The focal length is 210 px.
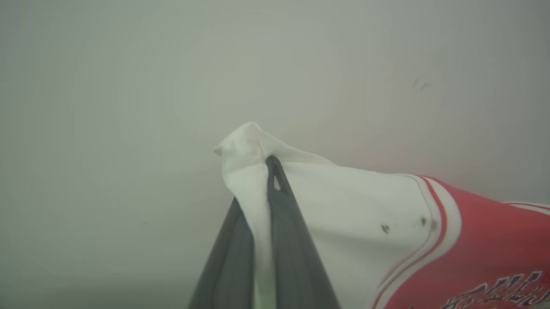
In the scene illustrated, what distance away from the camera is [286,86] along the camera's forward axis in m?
0.233

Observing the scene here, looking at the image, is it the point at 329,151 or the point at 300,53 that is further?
the point at 329,151

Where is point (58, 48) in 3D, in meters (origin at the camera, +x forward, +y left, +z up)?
(0.216, 0.234, 0.109)

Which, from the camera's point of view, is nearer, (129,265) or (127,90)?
(127,90)

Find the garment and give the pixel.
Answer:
(386,232)

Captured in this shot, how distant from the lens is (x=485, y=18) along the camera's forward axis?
21.8cm

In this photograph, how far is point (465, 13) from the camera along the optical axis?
20.9 centimetres

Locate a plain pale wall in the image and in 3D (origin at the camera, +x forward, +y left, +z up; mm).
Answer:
(129, 86), at (232, 161, 69)

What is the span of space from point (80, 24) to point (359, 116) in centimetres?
31.7

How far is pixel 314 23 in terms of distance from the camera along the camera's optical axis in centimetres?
21.1

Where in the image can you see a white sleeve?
[326, 201]

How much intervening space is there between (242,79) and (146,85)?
0.107 meters

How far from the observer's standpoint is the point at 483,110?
24.9cm

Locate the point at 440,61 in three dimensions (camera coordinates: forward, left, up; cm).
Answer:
(22.3, -18.2, 9.4)

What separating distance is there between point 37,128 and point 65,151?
4.2 centimetres

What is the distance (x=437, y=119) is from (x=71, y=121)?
0.441 meters

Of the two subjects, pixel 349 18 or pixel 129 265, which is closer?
pixel 349 18

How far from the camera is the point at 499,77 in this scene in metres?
0.236

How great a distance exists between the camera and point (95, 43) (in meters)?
0.215

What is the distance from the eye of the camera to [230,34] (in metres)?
0.214
